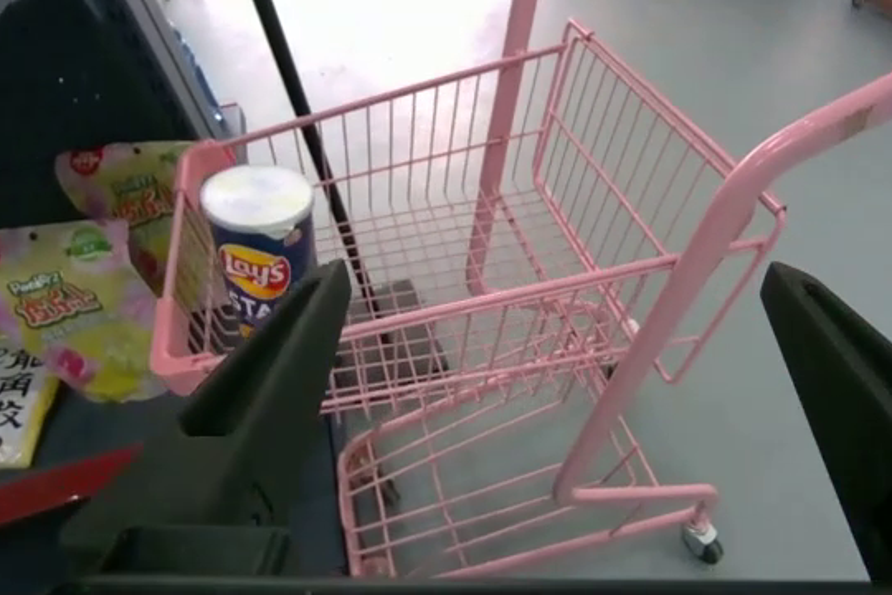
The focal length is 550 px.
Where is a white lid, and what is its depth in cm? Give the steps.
Position in the image: (255, 197)
Edges: (200, 192), (310, 204)
Span in the image = √((310 − 200)² + (204 − 192)²) = 111 px
Actual span ≈ 6.9 cm
Depth = focal length × actual span / span in the image = 550 × 6.9 / 111 = 34.2 cm
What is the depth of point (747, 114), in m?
1.961
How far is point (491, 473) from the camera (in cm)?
105.2
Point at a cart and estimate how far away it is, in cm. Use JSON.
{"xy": [534, 471], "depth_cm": 104.3}
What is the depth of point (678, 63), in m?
2.205
